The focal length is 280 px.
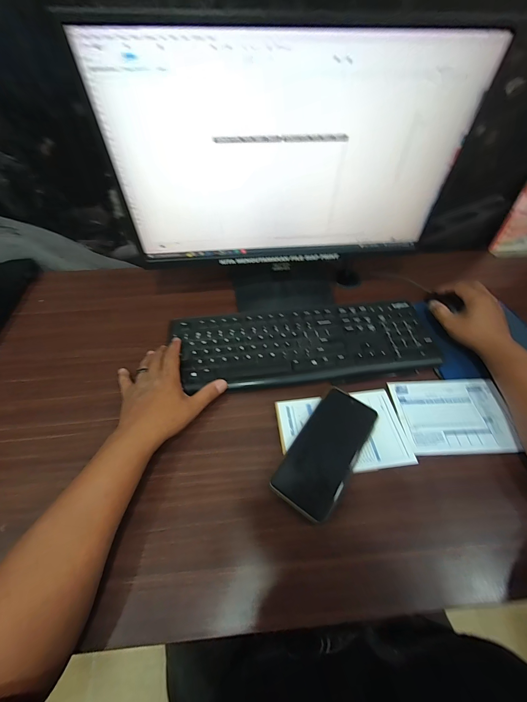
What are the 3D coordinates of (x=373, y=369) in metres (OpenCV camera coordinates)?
(0.171, 0.029, 0.435)

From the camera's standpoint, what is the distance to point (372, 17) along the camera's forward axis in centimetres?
38.1

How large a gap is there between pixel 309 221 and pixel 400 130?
6.36 inches

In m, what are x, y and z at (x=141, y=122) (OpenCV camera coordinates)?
(-0.149, -0.280, 0.341)

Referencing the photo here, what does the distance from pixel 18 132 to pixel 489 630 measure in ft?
2.942

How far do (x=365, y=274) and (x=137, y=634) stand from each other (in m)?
0.641

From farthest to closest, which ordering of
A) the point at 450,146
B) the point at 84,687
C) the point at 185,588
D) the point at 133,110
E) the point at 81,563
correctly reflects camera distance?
the point at 84,687
the point at 450,146
the point at 133,110
the point at 185,588
the point at 81,563

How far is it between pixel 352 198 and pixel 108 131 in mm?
346

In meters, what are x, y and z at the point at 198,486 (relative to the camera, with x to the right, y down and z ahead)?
(-0.081, 0.168, 0.347)

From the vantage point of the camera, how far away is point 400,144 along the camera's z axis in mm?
393

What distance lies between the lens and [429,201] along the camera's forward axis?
0.451 m

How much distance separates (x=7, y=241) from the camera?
1.863ft

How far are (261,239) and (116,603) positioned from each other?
502 millimetres

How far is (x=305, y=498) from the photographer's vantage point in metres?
0.324

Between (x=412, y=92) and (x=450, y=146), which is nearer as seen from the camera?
(x=412, y=92)

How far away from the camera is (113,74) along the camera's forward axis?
307 millimetres

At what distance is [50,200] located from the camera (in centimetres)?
51.9

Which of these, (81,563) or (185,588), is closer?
(81,563)

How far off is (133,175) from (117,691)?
123.1cm

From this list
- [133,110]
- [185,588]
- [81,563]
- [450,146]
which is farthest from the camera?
[450,146]

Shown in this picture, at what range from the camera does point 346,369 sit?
0.433 metres

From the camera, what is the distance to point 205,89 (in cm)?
32.4

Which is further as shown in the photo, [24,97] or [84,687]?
[84,687]
